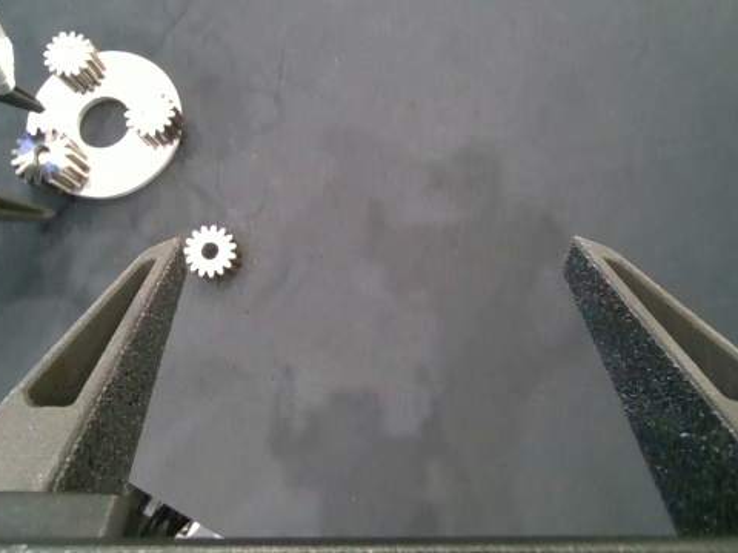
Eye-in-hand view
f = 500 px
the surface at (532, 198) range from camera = 43 cm
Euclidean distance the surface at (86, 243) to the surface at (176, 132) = 12 cm
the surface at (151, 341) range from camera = 10 cm
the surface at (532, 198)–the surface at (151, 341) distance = 38 cm
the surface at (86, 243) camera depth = 41 cm
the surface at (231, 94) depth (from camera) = 44 cm
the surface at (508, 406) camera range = 40 cm
